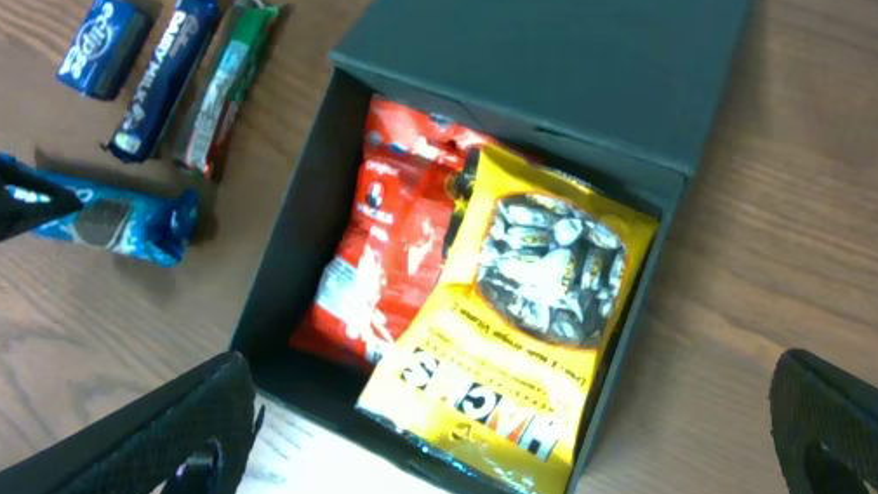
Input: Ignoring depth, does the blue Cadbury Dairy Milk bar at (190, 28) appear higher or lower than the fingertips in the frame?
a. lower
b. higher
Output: b. higher
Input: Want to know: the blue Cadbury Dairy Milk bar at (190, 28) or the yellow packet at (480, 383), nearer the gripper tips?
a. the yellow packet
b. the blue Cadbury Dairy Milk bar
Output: a. the yellow packet
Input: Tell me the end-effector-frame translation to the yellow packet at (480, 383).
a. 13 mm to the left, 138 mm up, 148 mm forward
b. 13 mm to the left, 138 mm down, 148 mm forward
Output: b. 13 mm to the left, 138 mm down, 148 mm forward
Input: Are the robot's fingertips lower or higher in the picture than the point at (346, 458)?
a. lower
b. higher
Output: b. higher
